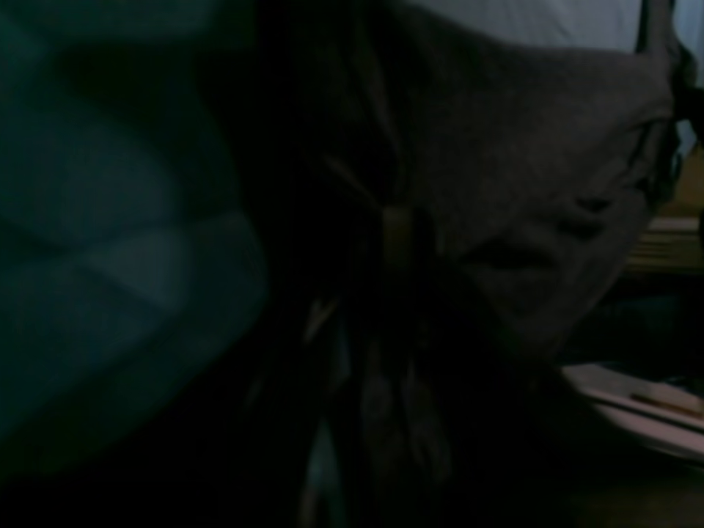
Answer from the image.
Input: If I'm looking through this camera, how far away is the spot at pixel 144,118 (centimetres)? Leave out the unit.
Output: 9.0
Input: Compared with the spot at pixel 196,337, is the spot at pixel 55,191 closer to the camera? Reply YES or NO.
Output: YES
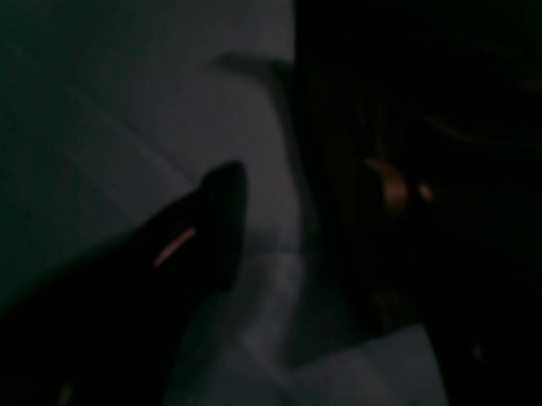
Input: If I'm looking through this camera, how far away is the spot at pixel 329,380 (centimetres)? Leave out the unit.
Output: 13.6
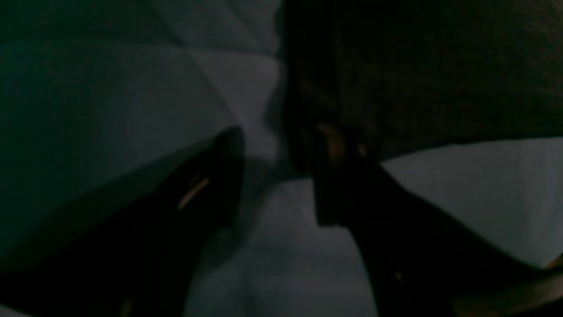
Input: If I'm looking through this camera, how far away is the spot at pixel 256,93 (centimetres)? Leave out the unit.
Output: 12.0
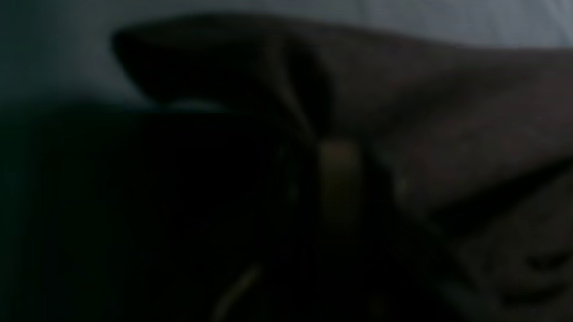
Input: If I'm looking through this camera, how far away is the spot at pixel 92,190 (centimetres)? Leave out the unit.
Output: 14.7
